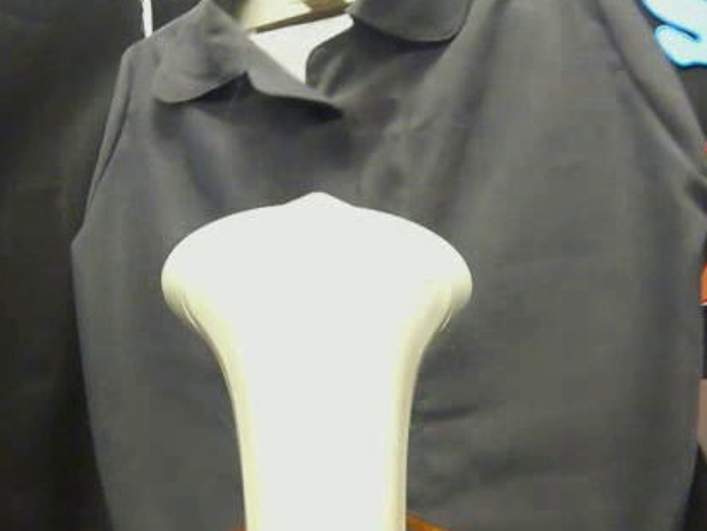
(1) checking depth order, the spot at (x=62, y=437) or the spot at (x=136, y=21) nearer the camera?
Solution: the spot at (x=62, y=437)
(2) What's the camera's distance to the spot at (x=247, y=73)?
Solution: 366 mm
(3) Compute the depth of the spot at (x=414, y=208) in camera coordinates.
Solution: 323 mm
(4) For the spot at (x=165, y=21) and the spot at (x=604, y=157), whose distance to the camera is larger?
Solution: the spot at (x=165, y=21)
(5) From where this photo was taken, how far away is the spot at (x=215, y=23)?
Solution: 380 mm
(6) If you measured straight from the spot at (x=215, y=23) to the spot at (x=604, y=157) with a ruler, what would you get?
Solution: 295 mm
